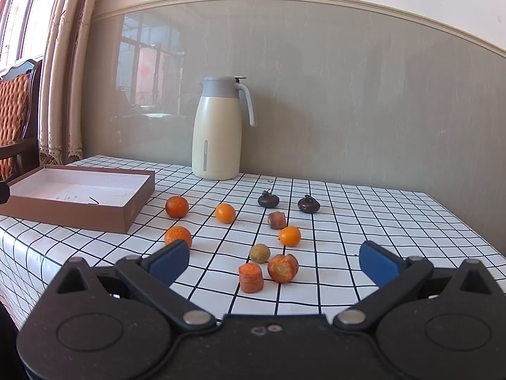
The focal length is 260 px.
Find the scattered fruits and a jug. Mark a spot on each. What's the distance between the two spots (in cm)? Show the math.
Scattered fruits: pixel (225, 213), depth ~ 44.1 cm
Jug: pixel (217, 138), depth ~ 65.0 cm
Difference across the image ~ 17.3 cm
Depth difference = 65.0 - 44.1 = 20.9 cm
Distance = sqrt(difference across the image**2 + depth difference**2) = sqrt(17.3**2 + 20.9**2) = 27.1 cm
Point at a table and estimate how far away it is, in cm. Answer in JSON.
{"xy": [370, 219], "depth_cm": 52.0}
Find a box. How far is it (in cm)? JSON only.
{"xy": [76, 196], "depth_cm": 44.7}
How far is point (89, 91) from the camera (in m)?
0.79
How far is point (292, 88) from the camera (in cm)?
73.2
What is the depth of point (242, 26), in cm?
69.9
